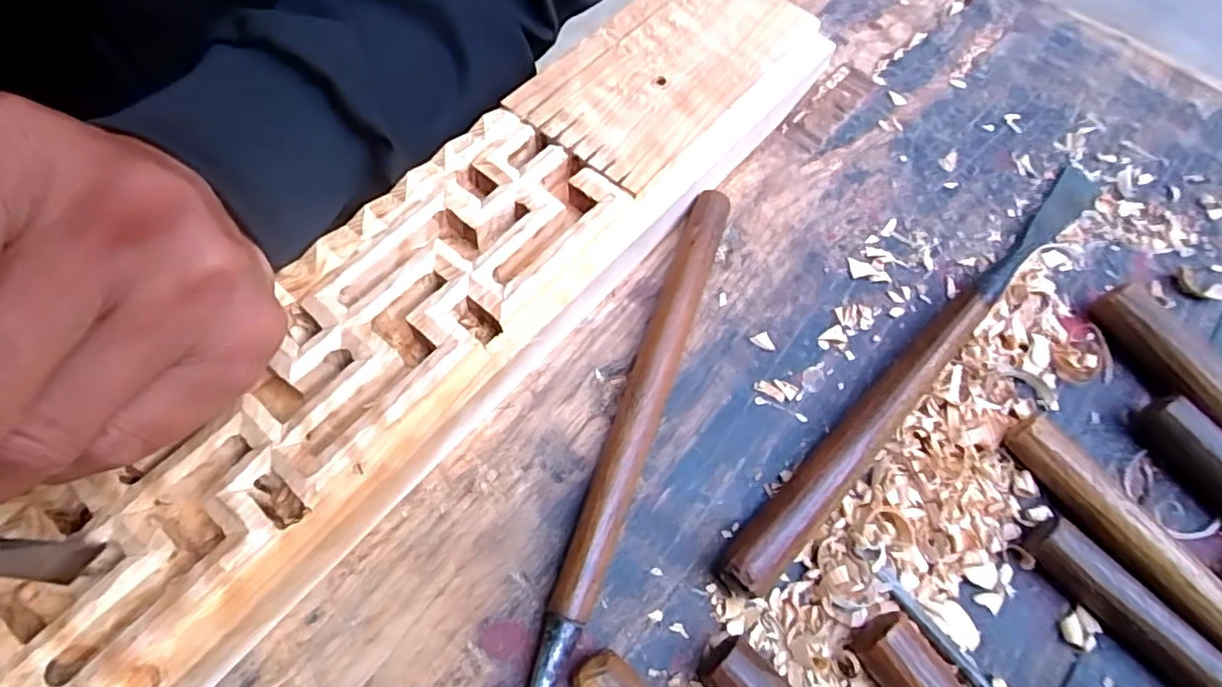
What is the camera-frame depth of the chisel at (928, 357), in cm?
24.5
